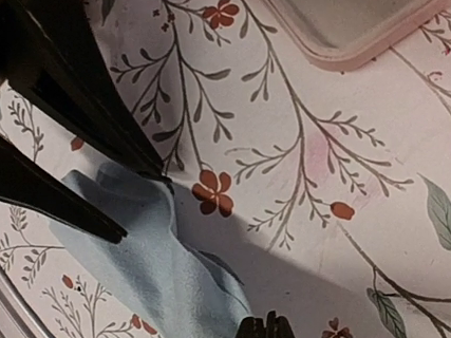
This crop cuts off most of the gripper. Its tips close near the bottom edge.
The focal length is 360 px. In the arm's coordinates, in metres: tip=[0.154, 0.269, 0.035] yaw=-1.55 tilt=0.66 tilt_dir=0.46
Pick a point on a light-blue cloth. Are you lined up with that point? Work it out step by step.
Light-blue cloth: pixel (180, 288)
Spot straight below the gripper: (290, 304)
Gap right in the picture ≈ -0.038 m
Gap up in the picture ≈ 0.006 m
Picture right, in the arm's axes = (cos(yaw), sin(yaw)) = (cos(-1.55), sin(-1.55)) = (0.021, -1.000)
Picture up, in the arm's axes = (-sin(yaw), cos(yaw)) = (1.000, 0.021)
Move = gap right * picture right + gap up * picture up = -0.038 * (0.021, -1.000) + 0.006 * (1.000, 0.021) = (0.005, 0.038) m
Target = tip + move = (0.154, 0.269) + (0.005, 0.038) = (0.159, 0.307) m
Distance to move = sqrt(0.005^2 + 0.038^2) = 0.038 m
Lined up (within 0.02 m)? 0.038 >= 0.02, so no
